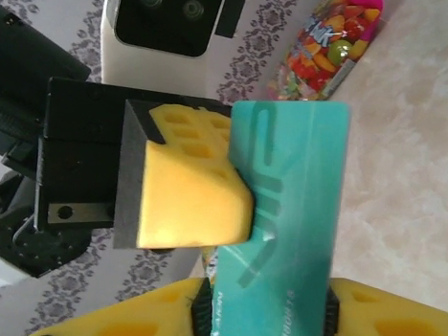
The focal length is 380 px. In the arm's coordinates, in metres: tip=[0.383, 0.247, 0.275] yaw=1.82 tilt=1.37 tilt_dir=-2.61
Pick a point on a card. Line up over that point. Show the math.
Card: pixel (293, 169)
Where the gripper would land: (267, 296)
Offset right in the image ≈ 0.025 m
Offset up in the image ≈ 0.018 m
Image right, in the arm's axes = (cos(yaw), sin(yaw)) = (cos(1.82), sin(1.82)) = (-0.247, 0.969)
Image up, in the arm's axes = (-sin(yaw), cos(yaw)) = (-0.969, -0.247)
Move = offset right × image right + offset up × image up = 0.025 × (-0.247, 0.969) + 0.018 × (-0.969, -0.247) = (-0.024, 0.020) m
Target = tip + move = (0.383, 0.247) + (-0.024, 0.020) = (0.359, 0.267) m
Distance to move = √((-0.024)² + 0.020²) = 0.031 m
Lined up to begin with (within 0.02 m)? 0.031 ≥ 0.02, so no
